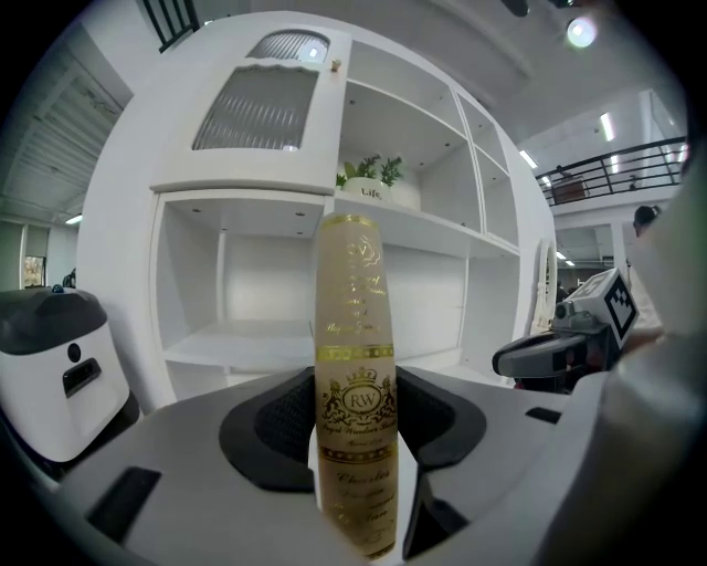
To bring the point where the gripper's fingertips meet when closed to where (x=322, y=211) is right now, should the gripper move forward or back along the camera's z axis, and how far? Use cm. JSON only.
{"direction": "forward", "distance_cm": 14.0}

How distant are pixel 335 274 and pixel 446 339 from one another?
0.777 m

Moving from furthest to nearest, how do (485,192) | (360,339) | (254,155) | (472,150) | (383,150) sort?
1. (485,192)
2. (383,150)
3. (472,150)
4. (254,155)
5. (360,339)

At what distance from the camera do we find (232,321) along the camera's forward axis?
384 mm

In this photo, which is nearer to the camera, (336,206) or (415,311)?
(336,206)

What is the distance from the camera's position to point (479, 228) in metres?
0.371

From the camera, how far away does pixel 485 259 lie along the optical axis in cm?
60.8

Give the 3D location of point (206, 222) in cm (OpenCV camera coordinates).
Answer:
(-30.1, -12.6, 26.3)

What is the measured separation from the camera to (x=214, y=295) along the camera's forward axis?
1.170ft

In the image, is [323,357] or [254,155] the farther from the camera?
[254,155]

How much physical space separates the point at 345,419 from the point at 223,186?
11.70 inches

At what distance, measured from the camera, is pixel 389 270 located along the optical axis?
22.51 inches

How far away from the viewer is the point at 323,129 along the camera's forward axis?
0.691 ft

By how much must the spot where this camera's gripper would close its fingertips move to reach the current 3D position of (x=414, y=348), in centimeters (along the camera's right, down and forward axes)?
(23.7, 20.5, 51.1)

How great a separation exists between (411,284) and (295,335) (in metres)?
0.448

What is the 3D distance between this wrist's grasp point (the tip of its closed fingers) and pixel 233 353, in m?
0.234

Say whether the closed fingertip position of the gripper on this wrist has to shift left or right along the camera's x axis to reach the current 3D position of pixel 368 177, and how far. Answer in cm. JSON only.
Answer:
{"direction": "right", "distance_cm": 2.6}

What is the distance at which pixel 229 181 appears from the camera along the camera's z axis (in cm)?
17.9

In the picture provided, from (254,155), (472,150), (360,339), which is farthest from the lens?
(472,150)

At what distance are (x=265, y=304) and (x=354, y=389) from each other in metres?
0.444

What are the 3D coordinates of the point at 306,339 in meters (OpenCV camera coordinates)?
(-0.092, 0.108, 0.309)

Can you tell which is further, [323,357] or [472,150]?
[472,150]

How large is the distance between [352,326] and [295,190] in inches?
8.97

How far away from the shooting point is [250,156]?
0.596ft

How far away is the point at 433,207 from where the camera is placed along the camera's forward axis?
1.719 ft

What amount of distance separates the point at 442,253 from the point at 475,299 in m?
0.267

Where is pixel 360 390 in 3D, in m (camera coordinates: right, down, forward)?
(0.003, 0.049, 0.070)
